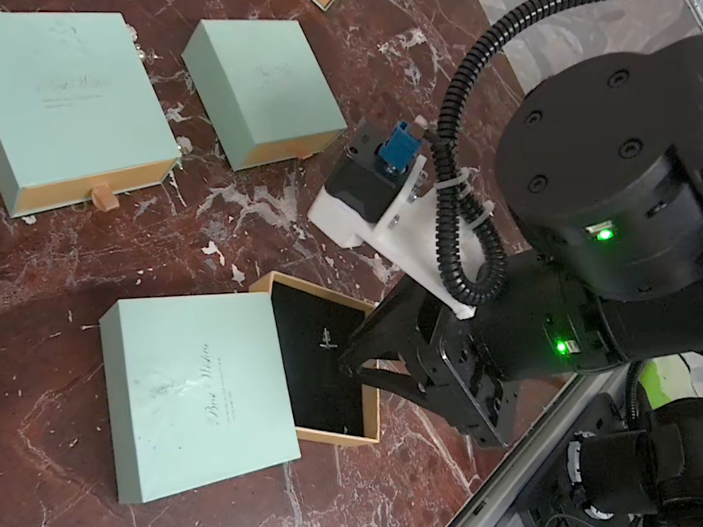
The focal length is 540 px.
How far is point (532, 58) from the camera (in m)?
0.73
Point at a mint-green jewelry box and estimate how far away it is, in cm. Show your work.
Position in the image: (201, 419)
Edge pixels: (109, 403), (285, 383)
Span in pixels = √((285 - 109)² + (403 - 383)²) = 177 px
True span ≈ 9.5 cm
Distance = focal length × true span / span in pixels = 540 × 9.5 / 177 = 29.0 cm
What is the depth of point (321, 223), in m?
0.26
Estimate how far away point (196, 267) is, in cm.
34.2
